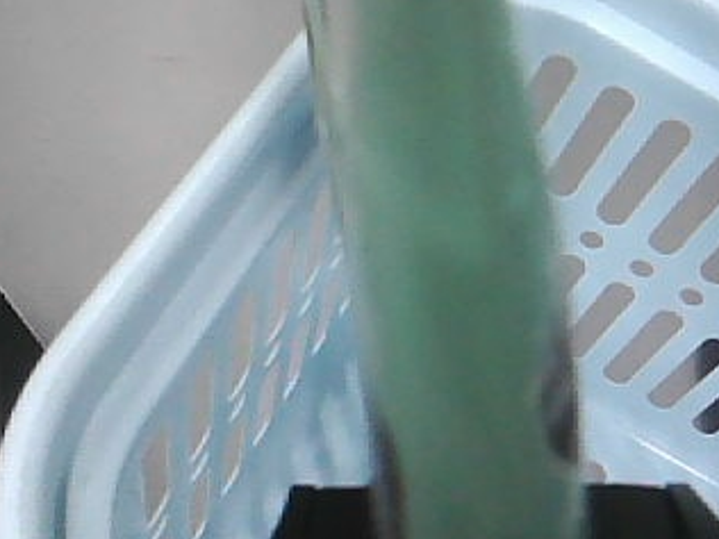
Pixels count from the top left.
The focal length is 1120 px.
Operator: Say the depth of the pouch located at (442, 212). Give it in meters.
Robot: About 0.073 meters
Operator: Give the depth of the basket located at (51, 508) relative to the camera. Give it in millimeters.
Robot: About 198 millimeters
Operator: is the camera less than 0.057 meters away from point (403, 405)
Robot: No
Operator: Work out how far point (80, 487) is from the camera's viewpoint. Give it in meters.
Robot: About 0.204 meters
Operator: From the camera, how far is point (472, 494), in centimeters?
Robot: About 7.7 centimeters
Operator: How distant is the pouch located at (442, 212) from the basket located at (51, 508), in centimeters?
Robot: About 14.4 centimeters
